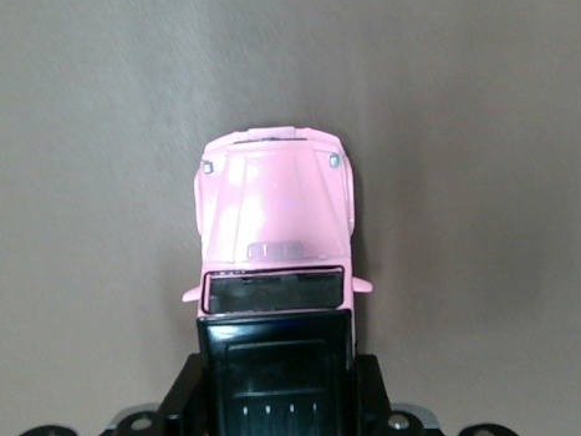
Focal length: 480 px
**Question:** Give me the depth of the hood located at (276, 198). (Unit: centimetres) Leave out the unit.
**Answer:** 14.4

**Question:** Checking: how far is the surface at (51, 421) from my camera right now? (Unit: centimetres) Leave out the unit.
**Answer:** 19.0

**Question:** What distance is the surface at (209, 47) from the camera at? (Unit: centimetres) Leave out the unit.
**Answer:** 16.4

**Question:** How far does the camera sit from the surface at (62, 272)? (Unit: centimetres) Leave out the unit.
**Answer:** 18.0

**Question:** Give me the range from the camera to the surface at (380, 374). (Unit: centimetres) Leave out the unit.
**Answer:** 14.6

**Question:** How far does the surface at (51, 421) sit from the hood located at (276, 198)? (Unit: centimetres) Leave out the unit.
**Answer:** 12.8

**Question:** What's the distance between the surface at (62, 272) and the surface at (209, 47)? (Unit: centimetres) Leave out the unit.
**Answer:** 9.7

